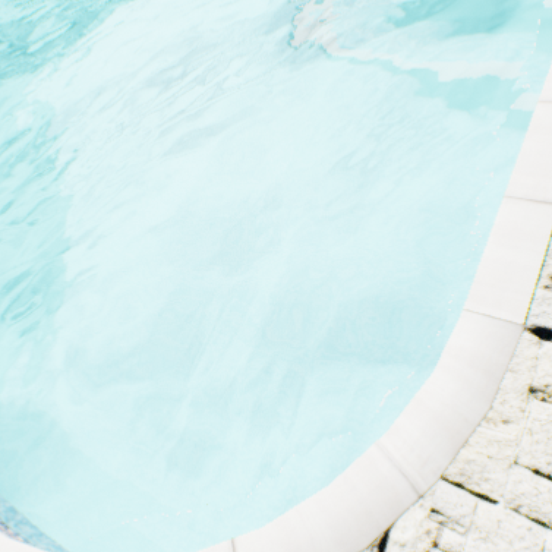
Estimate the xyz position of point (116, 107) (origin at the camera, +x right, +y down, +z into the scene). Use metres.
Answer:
(-3.46, -3.62, 9.87)

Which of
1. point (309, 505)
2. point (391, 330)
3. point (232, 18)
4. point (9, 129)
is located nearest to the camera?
point (309, 505)

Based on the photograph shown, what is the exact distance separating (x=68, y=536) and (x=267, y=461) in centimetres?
214

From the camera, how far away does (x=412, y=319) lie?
5.47 metres

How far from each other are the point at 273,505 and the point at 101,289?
13.7ft

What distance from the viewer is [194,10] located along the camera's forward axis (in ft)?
36.3

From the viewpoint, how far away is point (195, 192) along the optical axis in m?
7.70

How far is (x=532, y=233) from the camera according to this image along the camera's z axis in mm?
2819

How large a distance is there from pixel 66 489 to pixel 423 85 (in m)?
7.13

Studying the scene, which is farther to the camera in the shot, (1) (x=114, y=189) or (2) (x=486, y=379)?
(1) (x=114, y=189)

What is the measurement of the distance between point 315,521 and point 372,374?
3.06m

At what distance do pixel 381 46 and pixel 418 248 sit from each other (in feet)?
12.9

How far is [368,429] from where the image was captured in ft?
16.3

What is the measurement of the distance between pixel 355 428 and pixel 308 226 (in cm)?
284

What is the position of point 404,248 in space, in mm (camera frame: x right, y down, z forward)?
(1595, -346, 5995)

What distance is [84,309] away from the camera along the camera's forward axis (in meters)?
7.07

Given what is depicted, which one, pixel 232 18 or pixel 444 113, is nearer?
pixel 444 113

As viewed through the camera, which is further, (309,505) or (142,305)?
(142,305)

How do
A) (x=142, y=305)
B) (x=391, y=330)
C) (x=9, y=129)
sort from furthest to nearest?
1. (x=9, y=129)
2. (x=142, y=305)
3. (x=391, y=330)

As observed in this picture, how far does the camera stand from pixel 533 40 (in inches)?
270

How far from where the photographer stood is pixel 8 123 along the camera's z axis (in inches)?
307

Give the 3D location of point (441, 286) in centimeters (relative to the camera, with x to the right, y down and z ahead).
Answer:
(190, 12, 559)

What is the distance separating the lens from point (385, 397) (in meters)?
5.10
